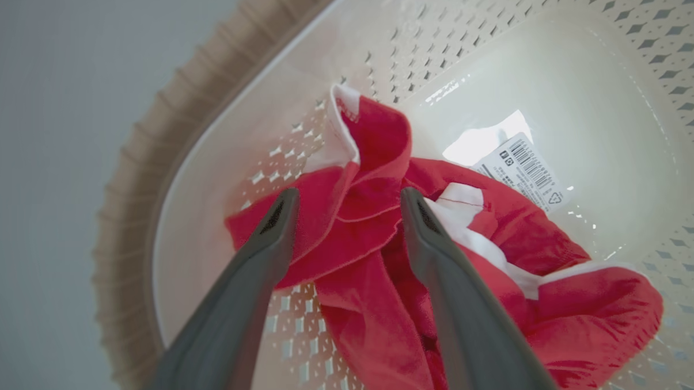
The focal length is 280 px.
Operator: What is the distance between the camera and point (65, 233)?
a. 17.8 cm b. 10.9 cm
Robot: a. 17.8 cm
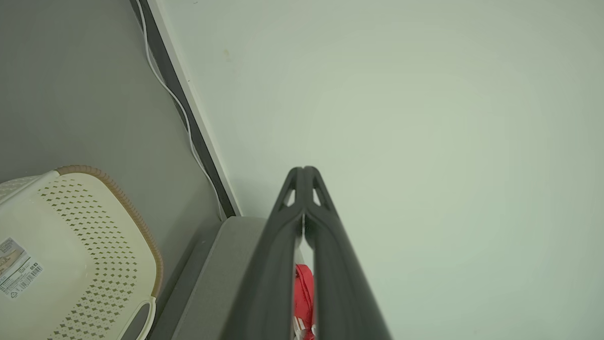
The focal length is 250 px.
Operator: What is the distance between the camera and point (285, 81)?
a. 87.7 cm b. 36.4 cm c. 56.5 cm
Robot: c. 56.5 cm
